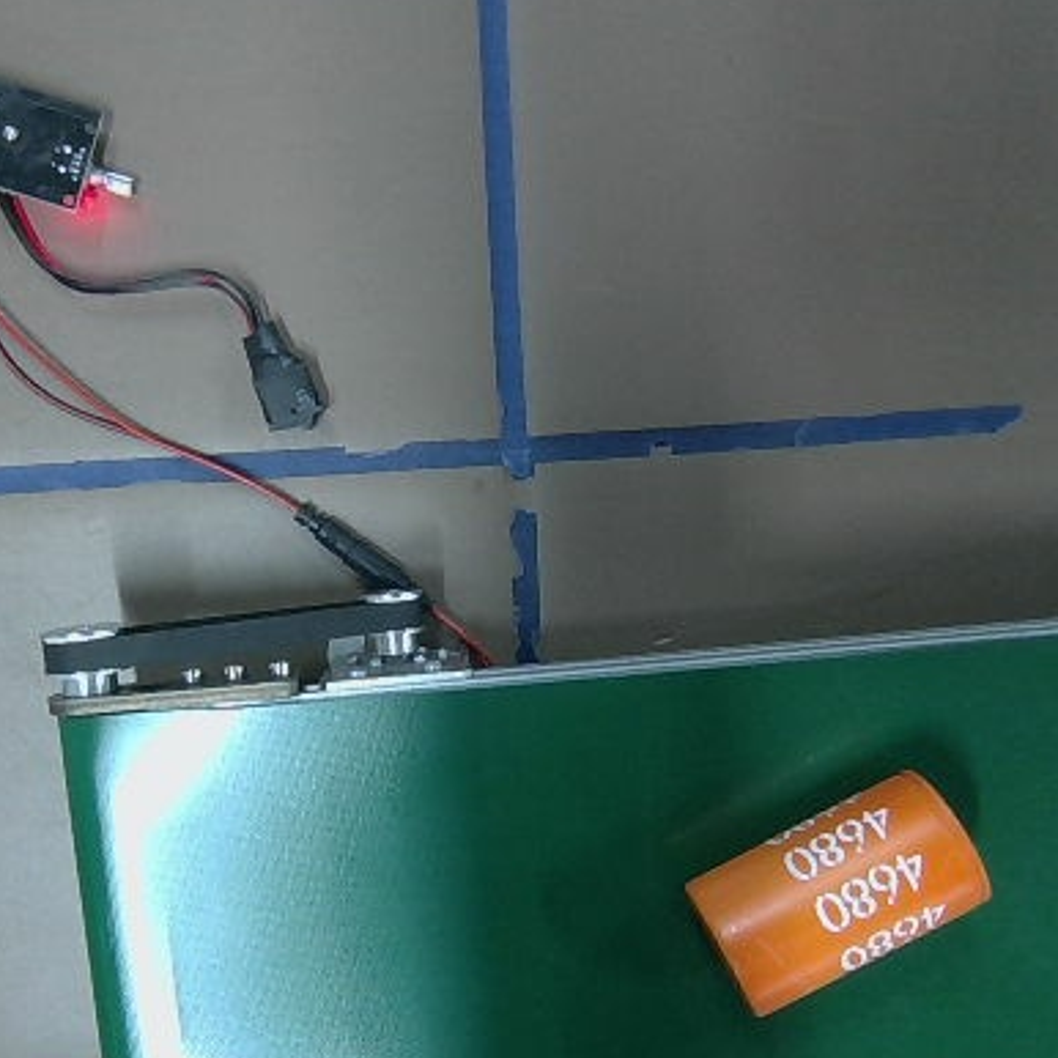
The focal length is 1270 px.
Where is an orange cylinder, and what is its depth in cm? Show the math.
Position in the image: (881, 867)
Endpoints: (721, 952), (959, 828)
Apparent span = √((959 − 721)² + (952 − 828)²) = 268 px
Actual span ≈ 8.5 cm
Depth = focal length × actual span ÷ apparent span = 1270 × 8.5 ÷ 268 = 40.3 cm
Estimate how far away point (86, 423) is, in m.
0.47
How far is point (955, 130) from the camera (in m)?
0.45
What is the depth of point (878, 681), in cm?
41.0
